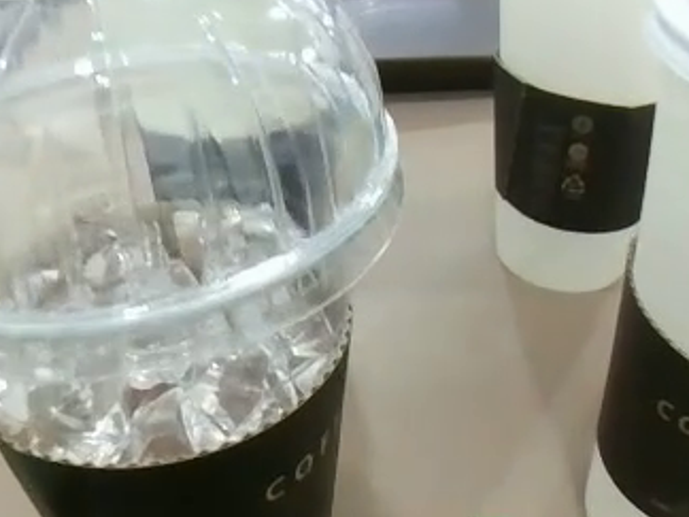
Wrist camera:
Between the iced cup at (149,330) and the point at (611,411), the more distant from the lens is the point at (611,411).
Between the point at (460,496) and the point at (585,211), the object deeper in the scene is the point at (585,211).
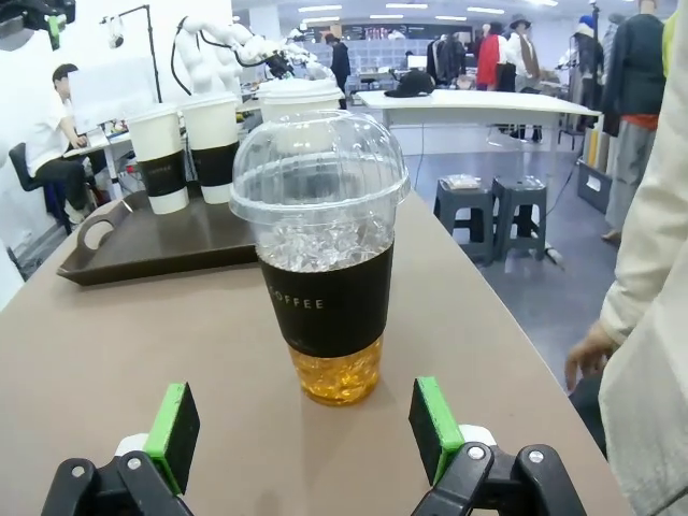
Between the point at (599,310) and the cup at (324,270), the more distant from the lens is the point at (599,310).
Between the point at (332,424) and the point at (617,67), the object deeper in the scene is the point at (617,67).
